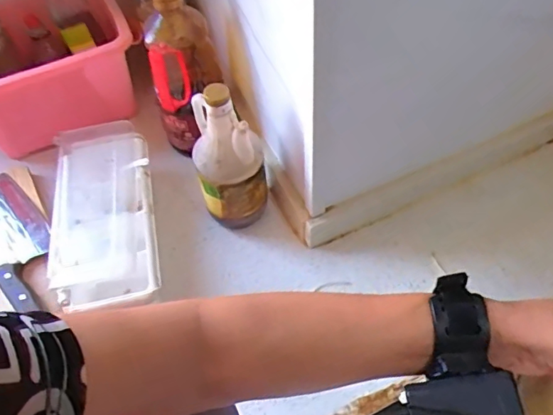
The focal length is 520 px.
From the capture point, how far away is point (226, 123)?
1.865 ft

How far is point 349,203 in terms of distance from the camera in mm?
663

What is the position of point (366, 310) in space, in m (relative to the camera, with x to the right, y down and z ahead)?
(0.062, 0.071, 0.356)

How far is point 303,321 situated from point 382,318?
54 millimetres

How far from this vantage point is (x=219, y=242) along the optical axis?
0.701 m

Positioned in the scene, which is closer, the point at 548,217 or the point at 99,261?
the point at 99,261

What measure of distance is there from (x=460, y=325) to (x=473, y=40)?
1.026 feet

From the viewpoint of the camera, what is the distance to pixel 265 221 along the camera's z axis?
71.0 centimetres

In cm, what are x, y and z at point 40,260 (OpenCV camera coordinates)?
(-29.6, 6.6, 64.8)

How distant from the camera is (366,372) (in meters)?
0.367

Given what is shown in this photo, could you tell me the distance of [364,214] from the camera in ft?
2.241

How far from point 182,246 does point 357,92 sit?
318mm

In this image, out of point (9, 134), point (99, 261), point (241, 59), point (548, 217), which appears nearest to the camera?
point (99, 261)

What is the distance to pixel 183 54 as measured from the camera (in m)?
0.687

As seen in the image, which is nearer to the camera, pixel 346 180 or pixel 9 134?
pixel 346 180

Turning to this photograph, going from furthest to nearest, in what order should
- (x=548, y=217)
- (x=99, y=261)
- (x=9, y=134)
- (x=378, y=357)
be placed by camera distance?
1. (x=9, y=134)
2. (x=548, y=217)
3. (x=99, y=261)
4. (x=378, y=357)

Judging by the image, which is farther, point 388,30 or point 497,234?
point 497,234

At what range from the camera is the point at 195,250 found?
696 millimetres

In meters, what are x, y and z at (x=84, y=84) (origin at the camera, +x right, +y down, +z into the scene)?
(-0.273, -0.175, 0.737)

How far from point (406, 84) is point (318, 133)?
104 mm

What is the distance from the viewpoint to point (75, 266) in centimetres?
58.4

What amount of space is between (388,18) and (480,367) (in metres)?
0.299

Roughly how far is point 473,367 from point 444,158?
1.250 feet
